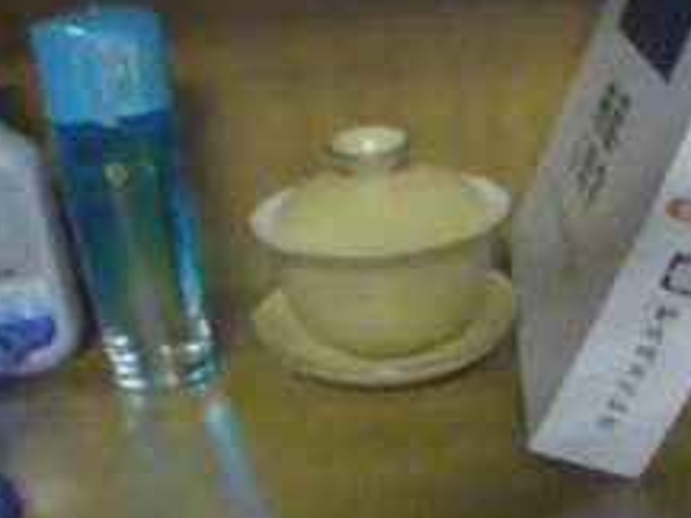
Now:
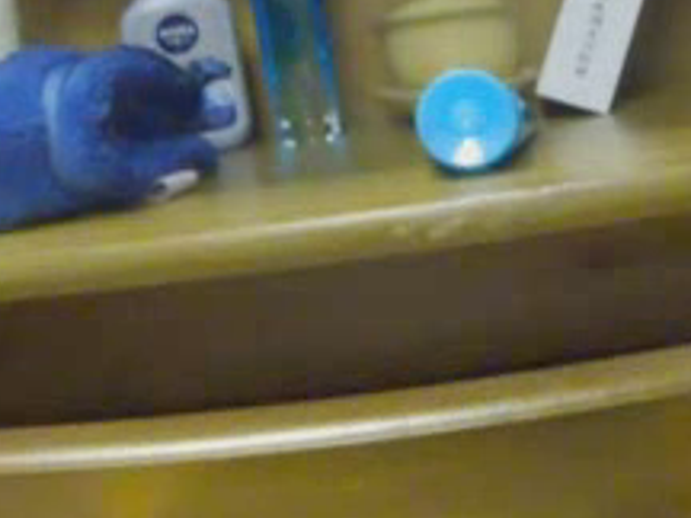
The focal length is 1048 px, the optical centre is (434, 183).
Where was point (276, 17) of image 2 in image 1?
[106, 211]
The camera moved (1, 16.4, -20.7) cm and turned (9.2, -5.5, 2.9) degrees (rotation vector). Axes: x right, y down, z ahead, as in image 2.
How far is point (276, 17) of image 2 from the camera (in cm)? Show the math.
In image 1: (106, 211)
Lens distortion: too large to triangulate
Estimated depth ≈ 52.5 cm
